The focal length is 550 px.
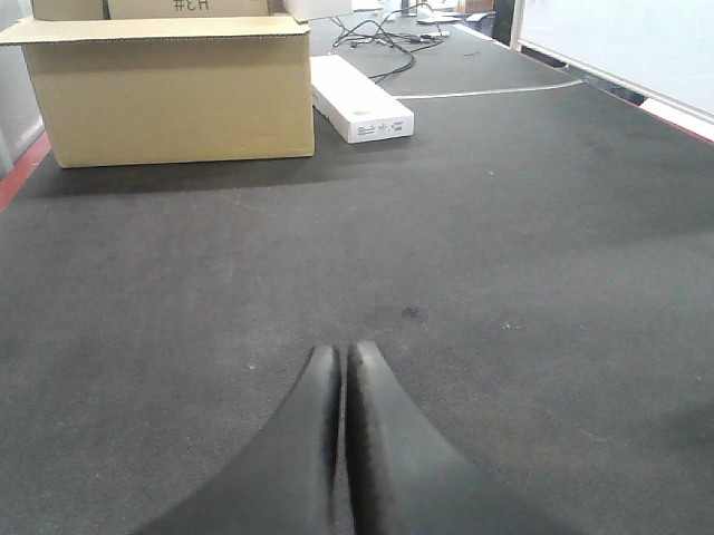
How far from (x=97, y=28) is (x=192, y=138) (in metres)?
0.223

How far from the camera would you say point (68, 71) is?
89.1cm

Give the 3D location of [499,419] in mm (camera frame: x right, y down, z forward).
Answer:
(137, 155, 487)

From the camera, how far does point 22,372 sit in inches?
21.45

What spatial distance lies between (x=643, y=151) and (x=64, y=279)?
0.993 meters

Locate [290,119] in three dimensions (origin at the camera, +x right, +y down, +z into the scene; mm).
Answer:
(-94, -221, 983)

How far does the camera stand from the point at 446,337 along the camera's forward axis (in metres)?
0.585

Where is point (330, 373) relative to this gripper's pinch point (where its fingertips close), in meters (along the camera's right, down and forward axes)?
(-0.003, -0.005, -0.015)

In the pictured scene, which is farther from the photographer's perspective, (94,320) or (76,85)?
(76,85)

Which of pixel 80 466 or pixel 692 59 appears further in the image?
pixel 692 59

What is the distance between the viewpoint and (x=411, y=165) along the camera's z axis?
3.246 ft

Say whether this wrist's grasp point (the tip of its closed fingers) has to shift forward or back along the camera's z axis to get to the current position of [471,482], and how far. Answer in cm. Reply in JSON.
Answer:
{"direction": "back", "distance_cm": 5.1}

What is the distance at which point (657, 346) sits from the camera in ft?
1.861

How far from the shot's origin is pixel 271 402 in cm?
50.9

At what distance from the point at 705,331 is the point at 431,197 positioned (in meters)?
0.412

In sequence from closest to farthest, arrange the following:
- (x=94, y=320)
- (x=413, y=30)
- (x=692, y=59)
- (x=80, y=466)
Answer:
(x=80, y=466), (x=94, y=320), (x=692, y=59), (x=413, y=30)

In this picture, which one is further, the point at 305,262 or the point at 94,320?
the point at 305,262

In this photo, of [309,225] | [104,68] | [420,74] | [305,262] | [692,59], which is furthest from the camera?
[420,74]

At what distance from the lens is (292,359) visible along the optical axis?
0.559m

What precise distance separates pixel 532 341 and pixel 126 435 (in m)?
0.401

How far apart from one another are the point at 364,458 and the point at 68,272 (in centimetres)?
70.5

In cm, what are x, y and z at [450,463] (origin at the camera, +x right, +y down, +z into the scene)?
(1.4, 3.0, 7.5)

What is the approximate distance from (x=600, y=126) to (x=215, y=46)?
30.90 inches

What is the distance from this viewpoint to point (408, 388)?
522 millimetres

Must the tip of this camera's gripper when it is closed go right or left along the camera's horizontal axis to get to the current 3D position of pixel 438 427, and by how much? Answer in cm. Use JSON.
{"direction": "right", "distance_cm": 8.3}

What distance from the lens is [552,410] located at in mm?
495

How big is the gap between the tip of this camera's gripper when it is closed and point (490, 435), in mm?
399
